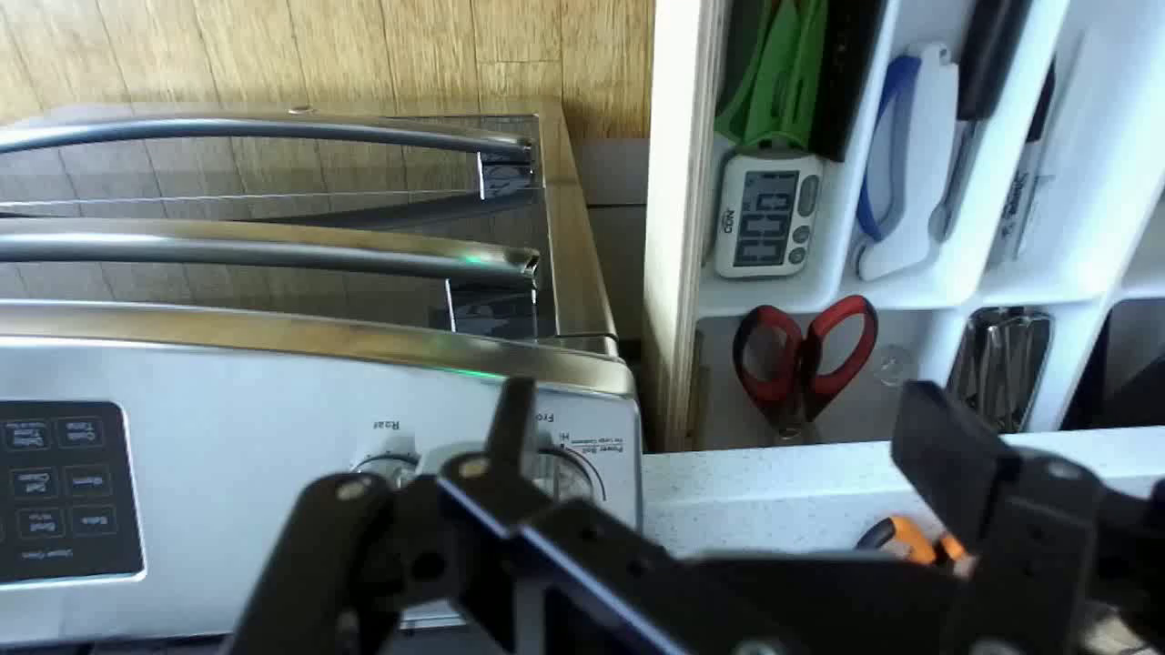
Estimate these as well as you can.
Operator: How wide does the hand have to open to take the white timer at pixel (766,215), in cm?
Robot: 6.1 centimetres
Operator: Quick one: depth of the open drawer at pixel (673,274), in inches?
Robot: 16.1 inches
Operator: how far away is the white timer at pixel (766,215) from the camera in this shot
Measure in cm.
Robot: 41.8 centimetres
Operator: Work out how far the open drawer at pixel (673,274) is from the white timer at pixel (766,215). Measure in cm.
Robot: 7.1 centimetres
